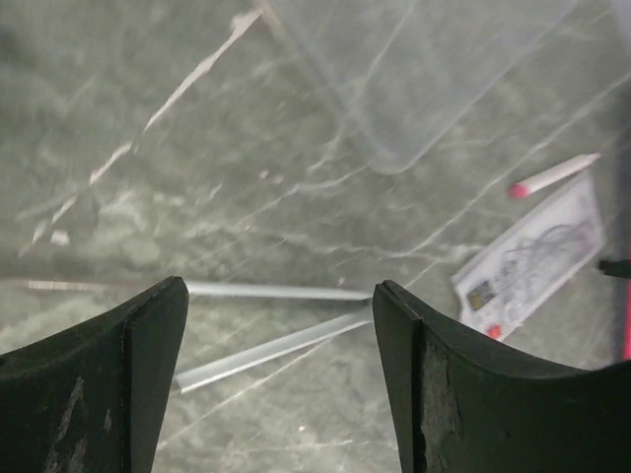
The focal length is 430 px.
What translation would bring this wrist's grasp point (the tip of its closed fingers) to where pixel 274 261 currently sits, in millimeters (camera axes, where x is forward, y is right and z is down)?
(132, -15, -1)

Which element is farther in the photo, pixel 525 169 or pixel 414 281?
pixel 525 169

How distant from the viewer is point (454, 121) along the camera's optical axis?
1.092ft

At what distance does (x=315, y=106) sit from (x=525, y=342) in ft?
0.940

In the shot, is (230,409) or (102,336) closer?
(102,336)

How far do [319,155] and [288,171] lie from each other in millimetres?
26

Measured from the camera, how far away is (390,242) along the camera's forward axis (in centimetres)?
32.0

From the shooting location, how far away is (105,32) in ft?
0.734

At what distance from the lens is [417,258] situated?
332 mm

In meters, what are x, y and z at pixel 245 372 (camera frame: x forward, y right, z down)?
(0.280, -0.046, 0.090)

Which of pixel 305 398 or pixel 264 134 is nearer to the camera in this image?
pixel 264 134

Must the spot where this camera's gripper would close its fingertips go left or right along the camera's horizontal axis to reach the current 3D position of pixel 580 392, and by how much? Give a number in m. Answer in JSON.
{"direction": "right", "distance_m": 0.041}

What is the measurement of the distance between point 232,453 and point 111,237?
16.2cm

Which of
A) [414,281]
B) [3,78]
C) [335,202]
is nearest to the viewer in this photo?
[3,78]

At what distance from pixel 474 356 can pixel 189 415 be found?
236 mm

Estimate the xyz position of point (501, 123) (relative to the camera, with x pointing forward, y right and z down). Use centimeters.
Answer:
(35.5, 15.2, -9.2)

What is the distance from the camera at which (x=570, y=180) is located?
39.4cm

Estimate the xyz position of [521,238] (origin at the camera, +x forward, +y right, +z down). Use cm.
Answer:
(37.6, 17.7, 0.2)

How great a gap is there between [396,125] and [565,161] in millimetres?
187

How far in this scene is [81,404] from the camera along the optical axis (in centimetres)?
7.8

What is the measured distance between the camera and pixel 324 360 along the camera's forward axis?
0.305 metres

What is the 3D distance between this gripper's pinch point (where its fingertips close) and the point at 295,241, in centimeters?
13.8

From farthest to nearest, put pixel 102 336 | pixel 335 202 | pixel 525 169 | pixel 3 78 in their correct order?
pixel 525 169 → pixel 335 202 → pixel 3 78 → pixel 102 336

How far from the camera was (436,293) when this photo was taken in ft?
1.129

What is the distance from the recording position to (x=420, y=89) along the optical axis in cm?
31.6

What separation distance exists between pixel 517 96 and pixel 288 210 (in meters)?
0.224

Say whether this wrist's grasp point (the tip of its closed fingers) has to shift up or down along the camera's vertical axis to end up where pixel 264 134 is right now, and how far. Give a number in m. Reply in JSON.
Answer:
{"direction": "up", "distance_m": 0.082}
